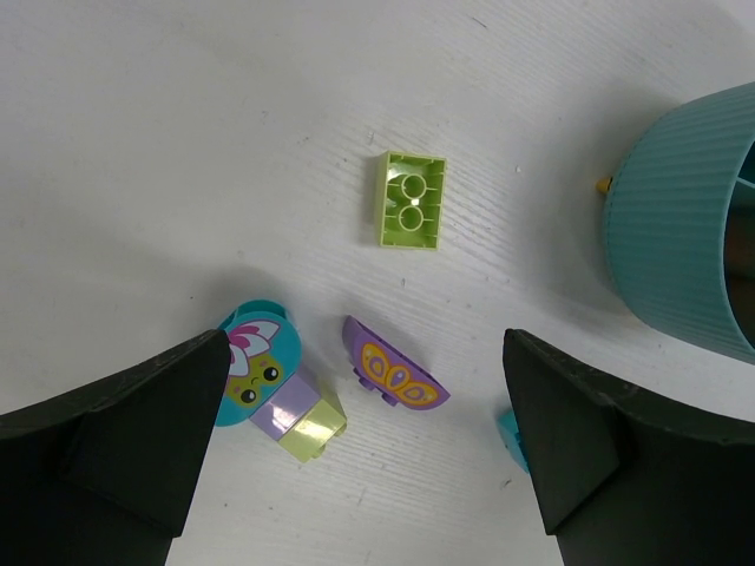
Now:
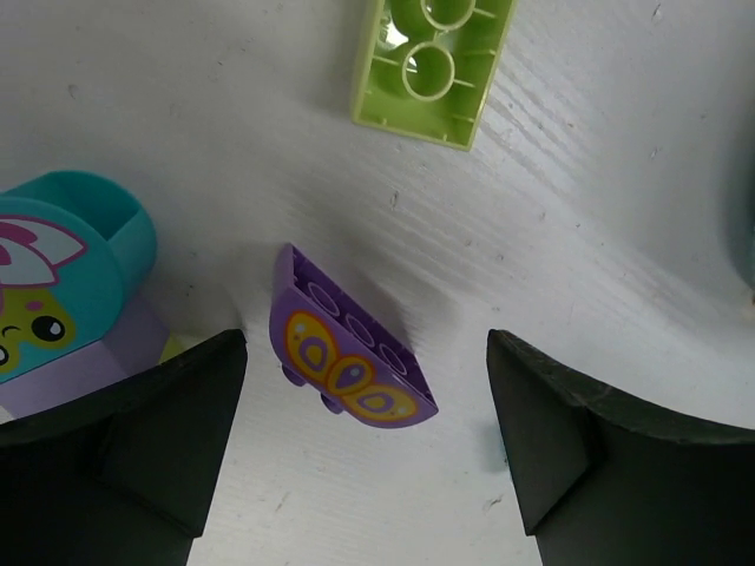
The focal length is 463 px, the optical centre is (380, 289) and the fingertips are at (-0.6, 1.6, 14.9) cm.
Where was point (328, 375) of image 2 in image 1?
[386, 378]
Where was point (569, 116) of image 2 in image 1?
[486, 224]
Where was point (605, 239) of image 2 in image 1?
[527, 286]
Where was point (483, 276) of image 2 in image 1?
[461, 319]
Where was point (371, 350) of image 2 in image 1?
[407, 362]
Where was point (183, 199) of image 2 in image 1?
[297, 300]
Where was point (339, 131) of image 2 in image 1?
[371, 252]
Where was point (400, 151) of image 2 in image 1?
[403, 257]
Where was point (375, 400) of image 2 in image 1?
[413, 391]
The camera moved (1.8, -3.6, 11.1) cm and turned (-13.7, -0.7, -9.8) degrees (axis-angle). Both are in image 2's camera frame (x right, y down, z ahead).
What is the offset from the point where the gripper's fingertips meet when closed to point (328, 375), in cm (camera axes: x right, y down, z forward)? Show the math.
Match in image 1: (386, 378)
Lens distortion: small
Without the rotation = (386, 378) rotated by (13.7, 0.7, 9.8) degrees = (386, 267)
Parallax in y = 267 − 375 = -108 px
Pixels from centre = 267 − 289 = -22 px
Depth = (focal length × move down − pixels from centre × move ahead) ÷ parallax = (463 × (-3.6) − (-22) × 11.1) ÷ (-108) = (-1666.8 − (-244.2)) ÷ (-108) = -1422.6 ÷ (-108) = 13.2 cm
Right of the camera = (x − centre x) × depth ÷ focal length = (328 − 380) × 13.2 ÷ 463 = -1.5 cm
Down from the camera = (y − centre y) × depth ÷ focal length = (375 − 289) × 13.2 ÷ 463 = 2.5 cm
Offset = (right, down, depth) − fingertips = (-1.5, 2.5, 13.2) − (-0.6, 1.6, 14.9) = (-0.9, 0.9, -1.7) cm
Would the fingertips close on that exact spot? yes
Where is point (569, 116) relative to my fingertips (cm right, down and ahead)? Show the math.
Match in image 1: (486, 224)
Lens distortion: small
Without the rotation = (486, 224) rotated by (13.7, 0.7, 9.8) degrees = (519, 126)
Parallax in x = 519 − 569 = -50 px
Pixels from centre = 519 − 380 = 139 px
Depth = (focal length × move right − pixels from centre × move ahead) ÷ parallax = (463 × 1.8 − 139 × 11.1) ÷ (-50) = (833.4 − 1542.9) ÷ (-50) = -709.5 ÷ (-50) = 14.2 cm
Right of the camera = (x − centre x) × depth ÷ focal length = (569 − 380) × 14.2 ÷ 463 = 5.8 cm
Down from the camera = (y − centre y) × depth ÷ focal length = (116 − 289) × 14.2 ÷ 463 = -5.3 cm
Offset = (right, down, depth) − fingertips = (5.8, -5.3, 14.2) − (-0.6, 1.6, 14.9) = (6.4, -6.9, -0.7) cm
Would the fingertips close on that exact spot? no
